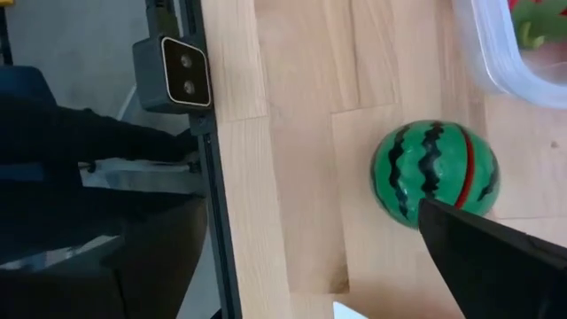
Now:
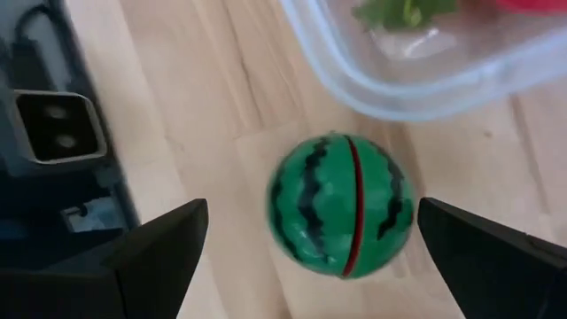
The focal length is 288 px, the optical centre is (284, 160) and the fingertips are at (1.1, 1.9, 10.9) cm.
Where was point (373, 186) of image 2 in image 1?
[477, 163]
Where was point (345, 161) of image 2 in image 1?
[460, 139]
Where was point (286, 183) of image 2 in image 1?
[407, 148]
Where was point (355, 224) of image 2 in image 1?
[463, 186]
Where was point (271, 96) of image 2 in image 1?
[374, 81]
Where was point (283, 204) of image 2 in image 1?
[402, 163]
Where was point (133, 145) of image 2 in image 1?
[232, 104]
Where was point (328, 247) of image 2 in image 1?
[438, 199]
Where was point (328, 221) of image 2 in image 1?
[443, 179]
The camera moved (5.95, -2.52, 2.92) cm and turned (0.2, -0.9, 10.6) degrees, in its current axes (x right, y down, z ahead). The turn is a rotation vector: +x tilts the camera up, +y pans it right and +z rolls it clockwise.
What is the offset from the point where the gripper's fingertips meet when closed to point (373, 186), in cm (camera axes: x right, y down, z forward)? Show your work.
Match in image 1: (477, 163)
Lens distortion: small
With the camera's turn undone = (477, 163) rotated by (-0.2, 0.9, -10.6) degrees = (481, 128)
Shift in x = 481 - 373 = 108 px
Pixels from centre = 481 - 284 = 197 px
Depth = (focal length · move right - pixels from centre · move ahead) / shift = (288 · 5.95 - 197 · 2.92) / 108 = (1713.6 - 575.24) / 108 = 1138.36 / 108 = 10.5 cm
Right of the camera = (x - centre x) · depth / focal length = (373 - 284) · 10.5 / 288 = 3.2 cm
Down from the camera = (y - centre y) · depth / focal length = (186 - 160) · 10.5 / 288 = 0.9 cm
Offset = (right, down, depth) - fingertips = (3.2, 0.9, 10.5) - (1.1, 1.9, 10.9) = (2.1, -1.0, -0.4) cm
If I closed now, would that point be between the fingertips? maybe
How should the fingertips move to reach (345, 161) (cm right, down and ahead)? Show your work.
Match in image 1: (460, 139)
Lens distortion: small
With the camera's turn undone = (460, 139) rotated by (-0.2, 0.9, -10.6) degrees = (459, 107)
Shift in x = 459 - 345 = 114 px
Pixels from centre = 459 - 284 = 175 px
Depth = (focal length · move right - pixels from centre · move ahead) / shift = (288 · 5.95 - 175 · 2.92) / 114 = (1713.6 - 511) / 114 = 1202.6 / 114 = 10.5 cm
Right of the camera = (x - centre x) · depth / focal length = (345 - 284) · 10.5 / 288 = 2.2 cm
Down from the camera = (y - centre y) · depth / focal length = (161 - 160) · 10.5 / 288 = 0.0 cm
Offset = (right, down, depth) - fingertips = (2.2, 0.0, 10.5) - (1.1, 1.9, 10.9) = (1.1, -1.9, -0.4) cm
If I closed now, would that point be between the fingertips? no
